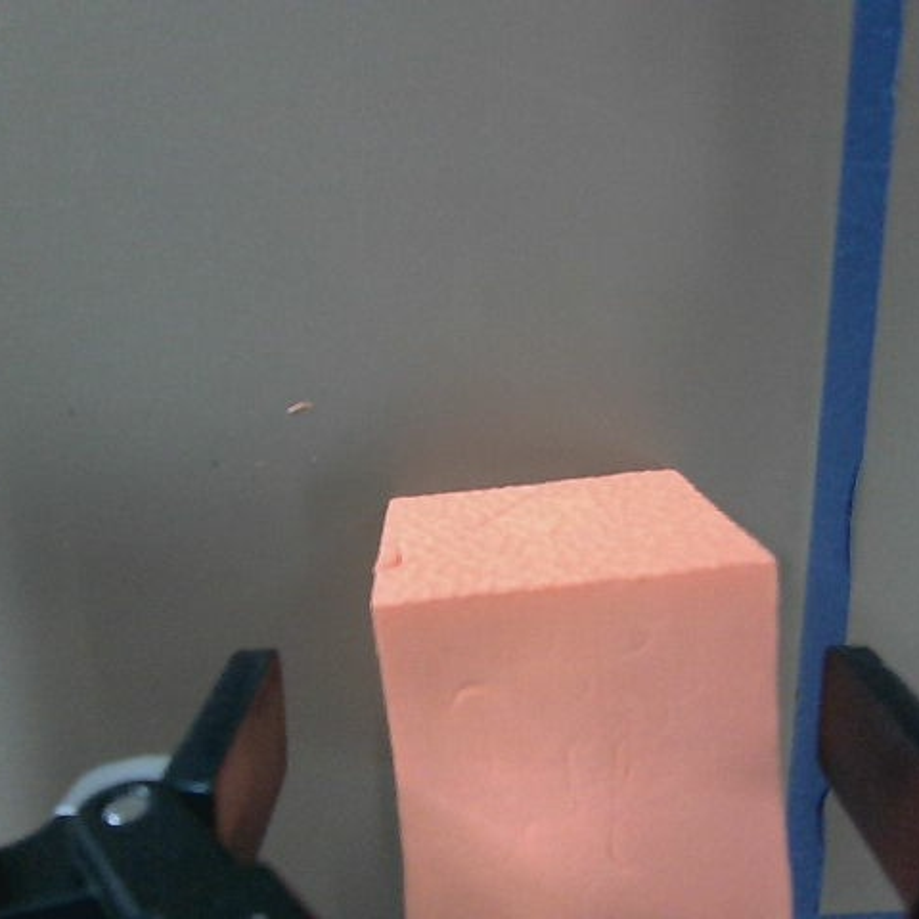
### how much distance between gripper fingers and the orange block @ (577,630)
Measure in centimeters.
The gap is 3.5 cm.

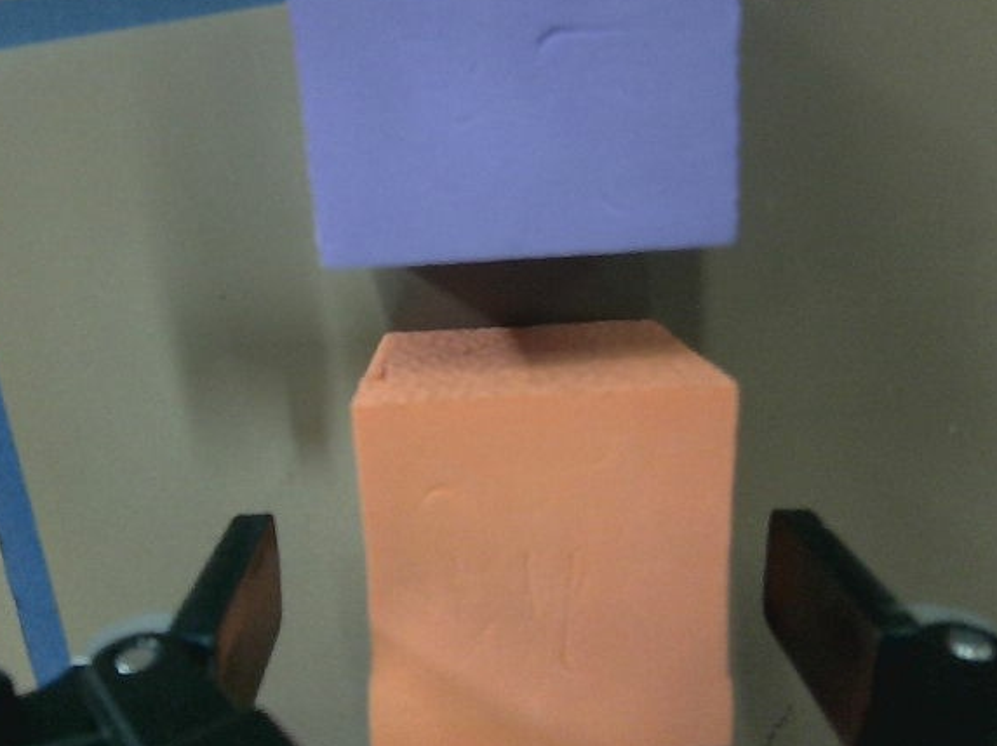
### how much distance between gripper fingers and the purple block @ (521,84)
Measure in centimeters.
The gap is 8.7 cm.

